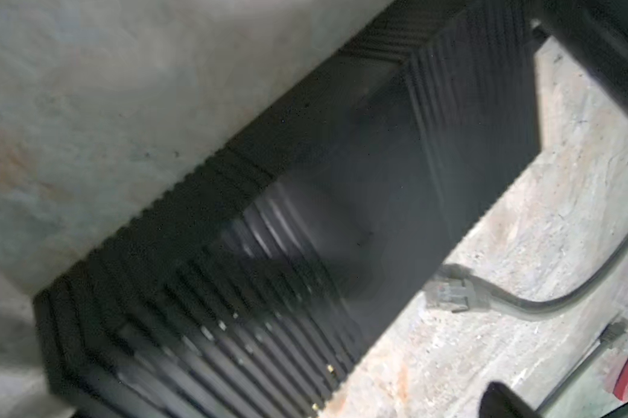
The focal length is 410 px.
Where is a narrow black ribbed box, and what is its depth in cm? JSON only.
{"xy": [209, 325], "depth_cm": 8.1}
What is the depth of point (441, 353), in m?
0.201
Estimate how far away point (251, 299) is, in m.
0.086
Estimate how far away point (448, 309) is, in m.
0.192
